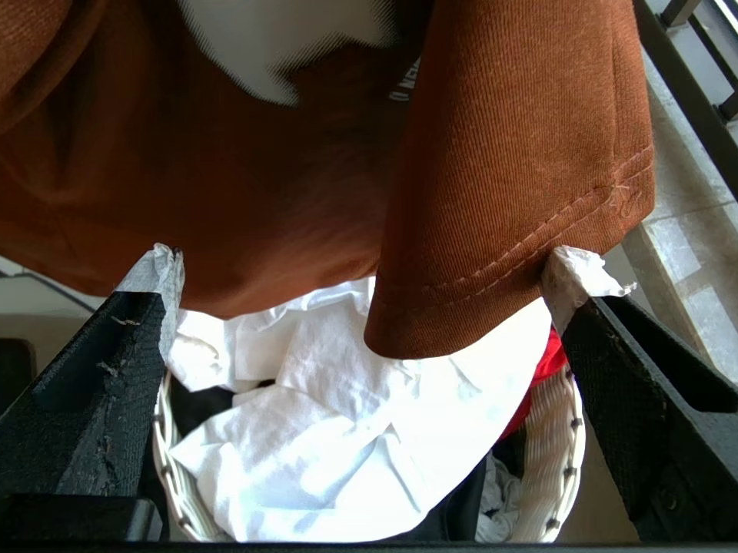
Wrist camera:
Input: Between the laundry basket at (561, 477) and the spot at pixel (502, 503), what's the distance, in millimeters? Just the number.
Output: 85
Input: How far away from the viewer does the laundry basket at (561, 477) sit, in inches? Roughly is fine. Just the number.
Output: 16
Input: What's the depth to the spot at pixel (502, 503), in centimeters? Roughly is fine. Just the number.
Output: 46
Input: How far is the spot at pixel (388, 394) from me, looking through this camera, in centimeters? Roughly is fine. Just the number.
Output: 37
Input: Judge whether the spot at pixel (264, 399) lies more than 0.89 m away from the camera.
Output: nope
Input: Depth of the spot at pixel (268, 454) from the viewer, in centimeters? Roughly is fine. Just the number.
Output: 40
